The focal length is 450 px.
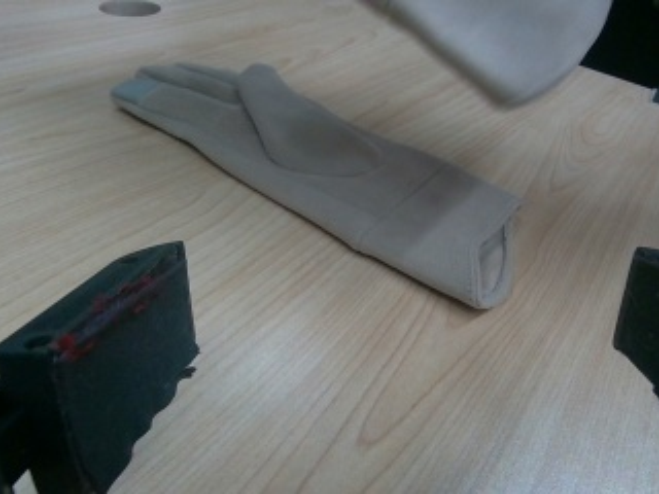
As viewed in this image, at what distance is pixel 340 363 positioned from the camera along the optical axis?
0.505ft

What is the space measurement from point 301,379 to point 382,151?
6.04 inches

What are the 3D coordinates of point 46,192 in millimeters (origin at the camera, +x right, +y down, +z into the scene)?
(-127, -24, 210)

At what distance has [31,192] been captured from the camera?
0.686 ft

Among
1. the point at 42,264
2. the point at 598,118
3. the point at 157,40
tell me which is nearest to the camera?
the point at 42,264

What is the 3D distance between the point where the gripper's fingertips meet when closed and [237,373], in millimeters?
69

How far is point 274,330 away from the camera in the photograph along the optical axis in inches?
6.39

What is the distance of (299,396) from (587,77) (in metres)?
0.403

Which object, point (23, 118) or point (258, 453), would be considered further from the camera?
point (23, 118)

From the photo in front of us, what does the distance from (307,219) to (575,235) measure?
0.134 metres

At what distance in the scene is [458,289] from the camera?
6.95 inches

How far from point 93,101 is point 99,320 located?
0.837 feet

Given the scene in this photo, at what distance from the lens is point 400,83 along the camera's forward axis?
339 mm

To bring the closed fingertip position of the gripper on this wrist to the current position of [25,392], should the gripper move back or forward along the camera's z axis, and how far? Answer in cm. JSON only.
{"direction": "back", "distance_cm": 5.4}

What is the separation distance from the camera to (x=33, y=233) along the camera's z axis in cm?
19.0

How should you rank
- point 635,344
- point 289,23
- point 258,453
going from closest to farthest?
1. point 635,344
2. point 258,453
3. point 289,23

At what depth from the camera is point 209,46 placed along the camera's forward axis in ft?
1.175

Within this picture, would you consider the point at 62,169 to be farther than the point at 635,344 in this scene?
Yes

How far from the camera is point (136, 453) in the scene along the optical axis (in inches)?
5.06

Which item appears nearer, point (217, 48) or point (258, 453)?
point (258, 453)

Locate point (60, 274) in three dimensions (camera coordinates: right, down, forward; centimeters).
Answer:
(-10.0, 1.0, 17.5)

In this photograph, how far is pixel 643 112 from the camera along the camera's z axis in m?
0.343

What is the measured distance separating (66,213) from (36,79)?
14.5 centimetres

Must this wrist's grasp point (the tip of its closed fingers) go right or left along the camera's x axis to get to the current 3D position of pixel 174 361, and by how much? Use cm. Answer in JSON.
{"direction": "left", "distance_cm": 4.6}

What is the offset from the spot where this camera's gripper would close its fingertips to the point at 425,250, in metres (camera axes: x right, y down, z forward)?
(0.025, -0.006, 0.085)

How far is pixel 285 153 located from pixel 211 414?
143 millimetres

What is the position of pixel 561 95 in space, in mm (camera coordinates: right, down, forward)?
(190, -124, 352)
